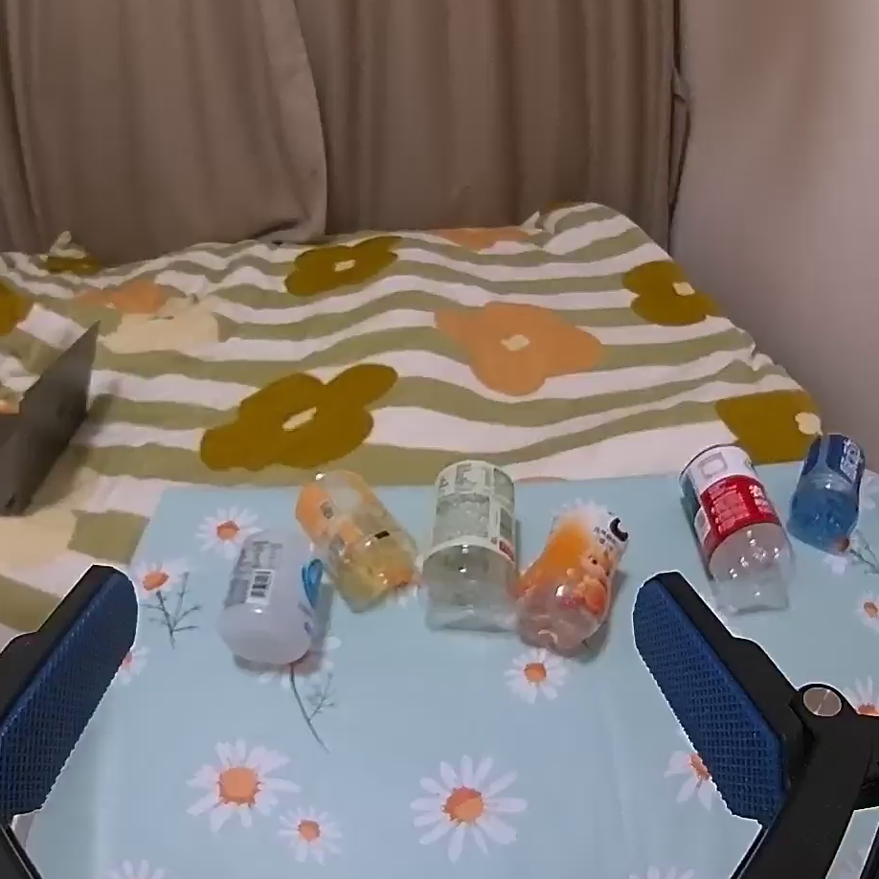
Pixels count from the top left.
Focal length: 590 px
If the gripper picked up the half-open laptop, would it bring it closer to the camera or farther from the camera to place it at the orange cartoon cup seen at (x=571, y=585)? -> closer
Pretend the robot grabs the half-open laptop and brings it to the green label. Does the gripper carry it left or right in the frame? -> right
To end up at the half-open laptop, should the orange cartoon cup seen at (x=571, y=585) be nudged left or right? -> left
Horizontal direction for moving the green label to the white cup seen at (x=266, y=604)? (left/right) -> left
Is the white cup seen at (x=266, y=604) narrower than 9cm or not? -> yes
